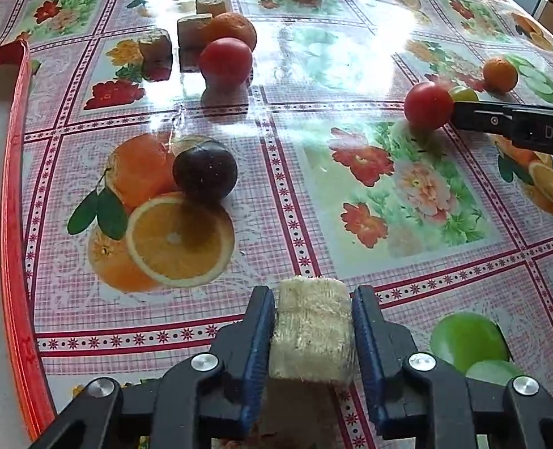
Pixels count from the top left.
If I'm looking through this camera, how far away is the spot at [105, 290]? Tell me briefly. I'd estimate 12.8 cm.
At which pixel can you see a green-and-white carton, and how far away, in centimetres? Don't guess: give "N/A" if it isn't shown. N/A
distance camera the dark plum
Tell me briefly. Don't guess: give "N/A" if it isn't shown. 14.2 cm.
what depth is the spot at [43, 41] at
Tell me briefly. 23.0 cm from the camera.
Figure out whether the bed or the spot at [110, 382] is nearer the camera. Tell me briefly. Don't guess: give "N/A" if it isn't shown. N/A
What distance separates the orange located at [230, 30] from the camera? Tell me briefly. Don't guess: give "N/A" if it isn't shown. Depth: 19.7 cm.
